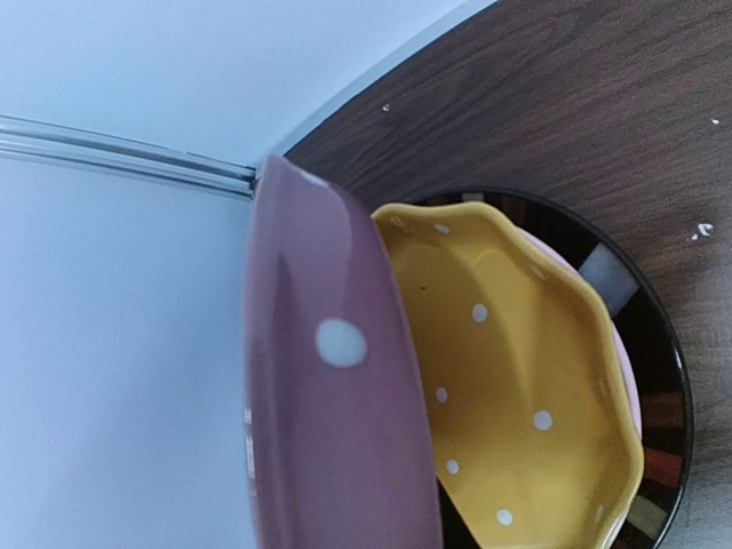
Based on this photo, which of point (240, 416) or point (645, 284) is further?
point (240, 416)

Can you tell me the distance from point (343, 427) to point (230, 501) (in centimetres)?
35.4

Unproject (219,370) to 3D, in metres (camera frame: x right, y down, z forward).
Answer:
(-0.164, 0.087, 0.374)

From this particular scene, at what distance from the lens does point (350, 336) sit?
0.077 meters

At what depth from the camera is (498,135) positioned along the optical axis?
7.47 inches

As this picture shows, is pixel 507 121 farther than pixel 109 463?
No

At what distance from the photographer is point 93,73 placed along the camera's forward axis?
0.235 metres

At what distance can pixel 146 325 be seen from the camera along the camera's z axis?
0.339 meters

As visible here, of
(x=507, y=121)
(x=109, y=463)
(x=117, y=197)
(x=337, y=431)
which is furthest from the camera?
(x=117, y=197)

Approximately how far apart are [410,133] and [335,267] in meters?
0.183

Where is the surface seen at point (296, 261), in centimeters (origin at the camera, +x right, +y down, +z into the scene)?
(-1.7, -0.5, 8.2)

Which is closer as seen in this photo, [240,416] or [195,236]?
[240,416]

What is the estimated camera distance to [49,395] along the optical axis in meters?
0.255

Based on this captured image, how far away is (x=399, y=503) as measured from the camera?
0.064m

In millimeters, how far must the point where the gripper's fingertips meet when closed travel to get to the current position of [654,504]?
101

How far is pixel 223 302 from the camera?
15.71 inches

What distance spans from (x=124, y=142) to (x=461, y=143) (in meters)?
0.349

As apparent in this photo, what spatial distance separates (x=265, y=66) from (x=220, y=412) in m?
0.330

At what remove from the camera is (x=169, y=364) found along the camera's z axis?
13.56 inches

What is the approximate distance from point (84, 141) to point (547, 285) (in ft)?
1.419

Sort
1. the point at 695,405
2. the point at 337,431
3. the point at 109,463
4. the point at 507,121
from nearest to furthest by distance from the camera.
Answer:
the point at 337,431, the point at 695,405, the point at 507,121, the point at 109,463

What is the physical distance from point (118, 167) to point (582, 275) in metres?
0.432

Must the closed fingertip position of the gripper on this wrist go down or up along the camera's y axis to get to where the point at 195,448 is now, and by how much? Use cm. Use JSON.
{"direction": "down", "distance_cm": 10.9}

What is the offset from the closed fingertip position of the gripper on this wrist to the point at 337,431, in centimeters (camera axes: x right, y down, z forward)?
(-0.8, -2.6, -2.6)

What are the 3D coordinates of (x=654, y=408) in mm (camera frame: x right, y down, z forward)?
(96, 42, 105)

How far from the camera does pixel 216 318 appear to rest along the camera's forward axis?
0.390 meters

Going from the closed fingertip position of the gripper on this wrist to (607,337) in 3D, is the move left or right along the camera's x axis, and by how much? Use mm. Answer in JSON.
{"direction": "right", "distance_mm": 69}
